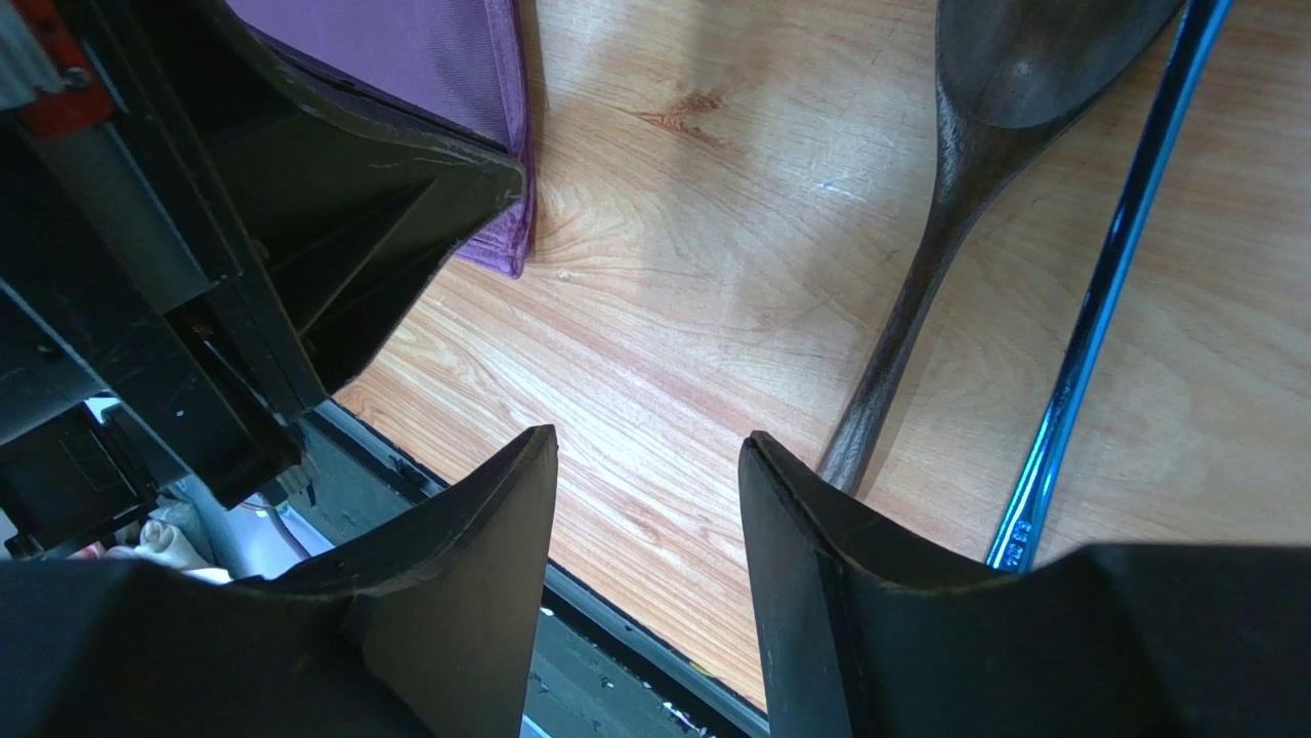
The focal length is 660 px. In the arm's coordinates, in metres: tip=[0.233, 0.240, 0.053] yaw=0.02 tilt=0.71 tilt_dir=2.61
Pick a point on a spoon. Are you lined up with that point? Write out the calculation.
Spoon: at (1035, 54)
Going straight down, the gripper lands at: (736, 366)
Error right in the picture ≈ 0.055 m
Error up in the picture ≈ 0.080 m
Picture right, in the arm's axes = (cos(yaw), sin(yaw)) = (cos(0.02), sin(0.02)) = (1.000, 0.020)
Picture up, in the arm's axes = (-sin(yaw), cos(yaw)) = (-0.020, 1.000)
Move = error right * picture right + error up * picture up = 0.055 * (1.000, 0.020) + 0.080 * (-0.020, 1.000) = (0.053, 0.081) m
New position = tip + move = (0.233, 0.240) + (0.053, 0.081) = (0.286, 0.321) m
Length of the move = sqrt(0.053^2 + 0.081^2) = 0.097 m
Lined up (within 0.02 m)? 0.097 >= 0.02, so no
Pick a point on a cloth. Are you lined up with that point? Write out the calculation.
Cloth: at (434, 49)
Going straight down, the gripper lands at: (736, 366)
Error right in the picture ≈ -0.104 m
Error up in the picture ≈ 0.074 m
Picture right, in the arm's axes = (cos(yaw), sin(yaw)) = (cos(0.02), sin(0.02)) = (1.000, 0.020)
Picture up, in the arm's axes = (-sin(yaw), cos(yaw)) = (-0.020, 1.000)
Move = error right * picture right + error up * picture up = -0.104 * (1.000, 0.020) + 0.074 * (-0.020, 1.000) = (-0.105, 0.072) m
New position = tip + move = (0.233, 0.240) + (-0.105, 0.072) = (0.128, 0.312) m
Length of the move = sqrt((-0.105)^2 + 0.072^2) = 0.127 m
Lined up (within 0.02 m)? 0.127 >= 0.02, so no
